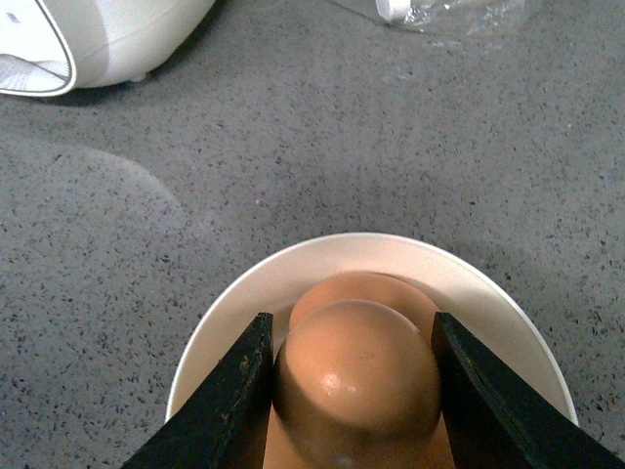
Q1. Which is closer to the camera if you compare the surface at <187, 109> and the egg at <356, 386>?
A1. The egg at <356, 386>.

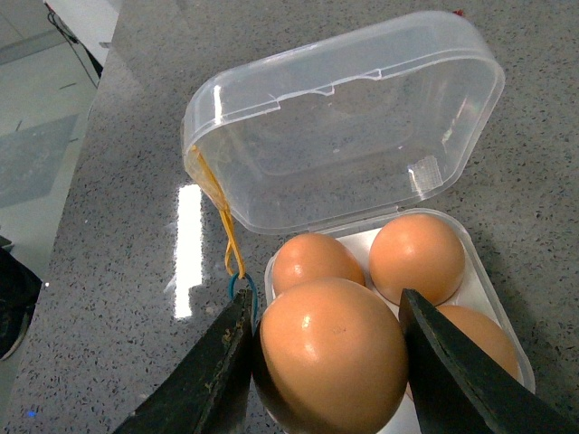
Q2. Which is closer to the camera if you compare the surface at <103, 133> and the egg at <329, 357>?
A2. The egg at <329, 357>.

